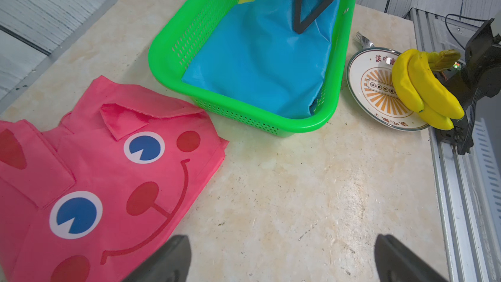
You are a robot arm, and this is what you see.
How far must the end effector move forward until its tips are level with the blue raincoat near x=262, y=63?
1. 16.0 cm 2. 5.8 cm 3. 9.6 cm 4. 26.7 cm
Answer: 4.
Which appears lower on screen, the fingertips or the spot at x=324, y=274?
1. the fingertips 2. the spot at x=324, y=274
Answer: 2.
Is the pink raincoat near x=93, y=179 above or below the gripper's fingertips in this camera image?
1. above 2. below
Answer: 1.
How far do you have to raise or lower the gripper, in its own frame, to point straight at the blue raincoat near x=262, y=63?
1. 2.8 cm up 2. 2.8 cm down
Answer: 1.
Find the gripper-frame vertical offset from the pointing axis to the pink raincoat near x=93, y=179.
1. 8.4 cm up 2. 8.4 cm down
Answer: 2.
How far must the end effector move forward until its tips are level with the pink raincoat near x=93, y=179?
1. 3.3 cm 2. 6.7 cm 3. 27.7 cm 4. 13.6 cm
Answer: 4.
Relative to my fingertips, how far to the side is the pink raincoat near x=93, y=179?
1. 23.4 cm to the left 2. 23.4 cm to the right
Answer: 1.
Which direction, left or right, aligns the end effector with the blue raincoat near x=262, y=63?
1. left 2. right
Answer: 1.
